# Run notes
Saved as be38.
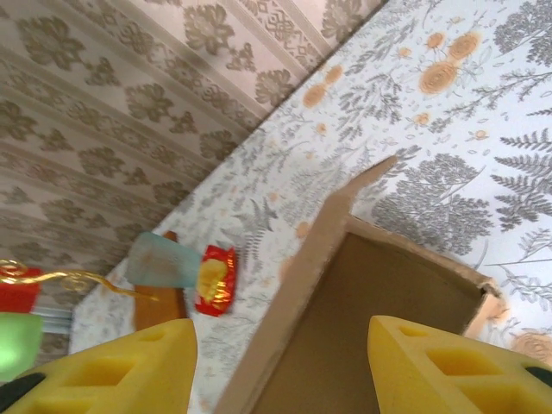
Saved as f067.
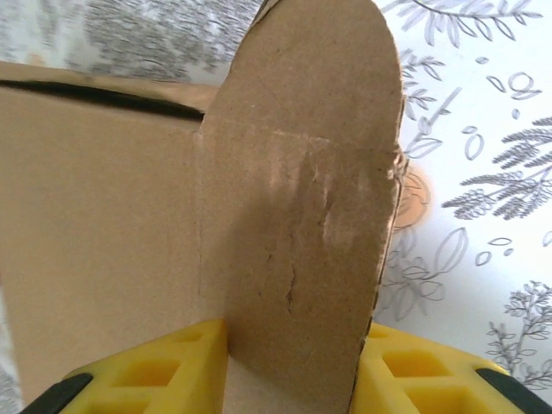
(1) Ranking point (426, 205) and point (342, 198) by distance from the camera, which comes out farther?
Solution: point (426, 205)
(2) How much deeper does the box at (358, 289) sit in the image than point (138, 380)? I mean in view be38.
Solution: 289 mm
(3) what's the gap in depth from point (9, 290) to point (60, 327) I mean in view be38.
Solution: 353 mm
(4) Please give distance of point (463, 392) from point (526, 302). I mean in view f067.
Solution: 89 mm
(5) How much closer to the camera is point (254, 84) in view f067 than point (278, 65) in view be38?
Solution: 441 mm
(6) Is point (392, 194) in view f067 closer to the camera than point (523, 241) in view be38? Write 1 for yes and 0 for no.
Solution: 1
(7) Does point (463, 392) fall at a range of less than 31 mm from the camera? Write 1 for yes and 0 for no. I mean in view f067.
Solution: 0
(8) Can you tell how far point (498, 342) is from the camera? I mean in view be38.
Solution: 260 mm
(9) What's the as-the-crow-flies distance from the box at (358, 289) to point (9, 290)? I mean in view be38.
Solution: 487 mm
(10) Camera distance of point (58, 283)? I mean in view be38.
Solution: 761 mm
